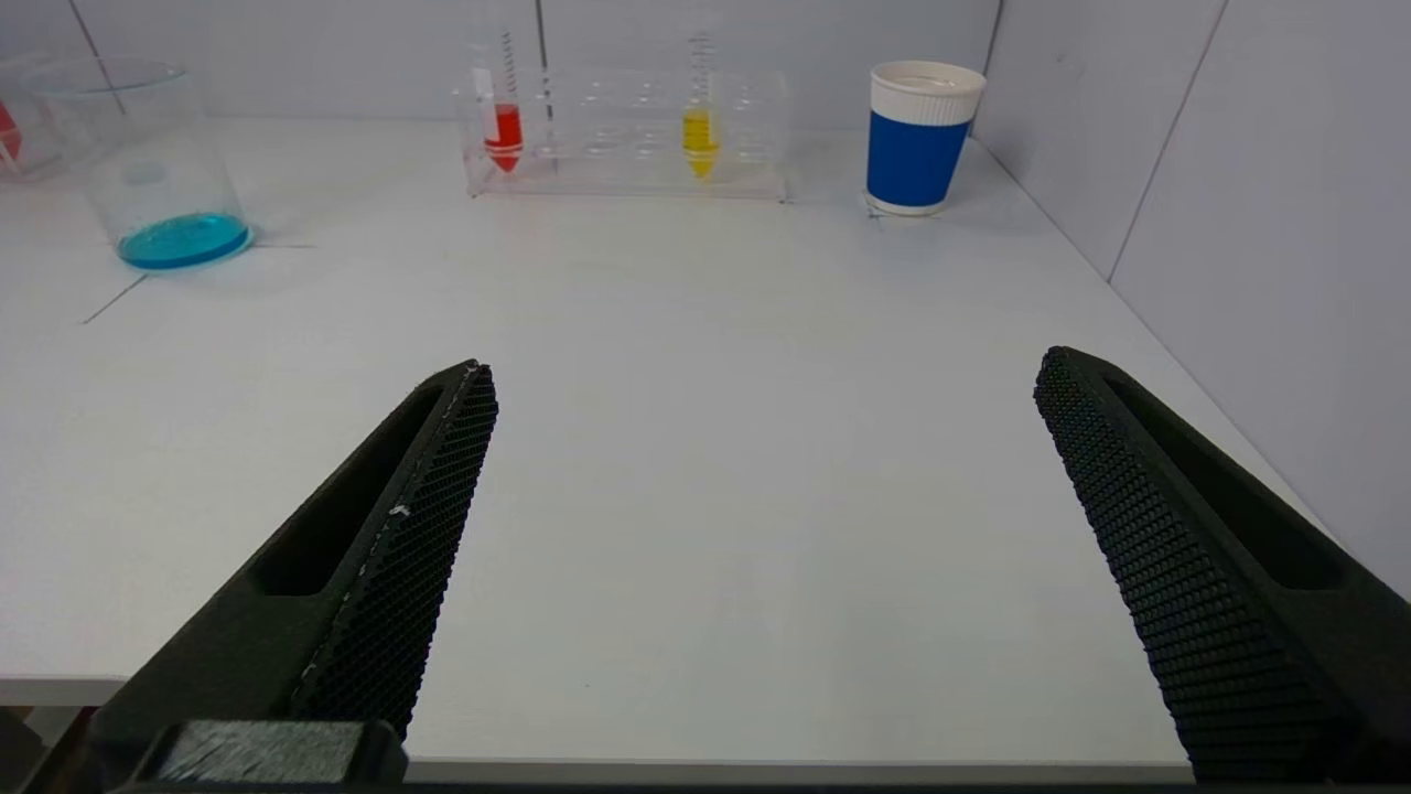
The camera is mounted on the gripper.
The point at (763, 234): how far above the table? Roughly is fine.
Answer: 0 cm
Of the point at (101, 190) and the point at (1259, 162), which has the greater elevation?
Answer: The point at (1259, 162)
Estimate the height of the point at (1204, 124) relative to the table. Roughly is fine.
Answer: 11 cm
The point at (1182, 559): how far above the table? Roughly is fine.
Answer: 15 cm
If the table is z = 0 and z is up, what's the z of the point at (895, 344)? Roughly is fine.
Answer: 0 cm
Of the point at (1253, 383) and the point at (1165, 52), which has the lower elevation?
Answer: The point at (1253, 383)
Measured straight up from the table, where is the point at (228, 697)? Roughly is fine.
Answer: 15 cm
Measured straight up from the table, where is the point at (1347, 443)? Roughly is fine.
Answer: 3 cm
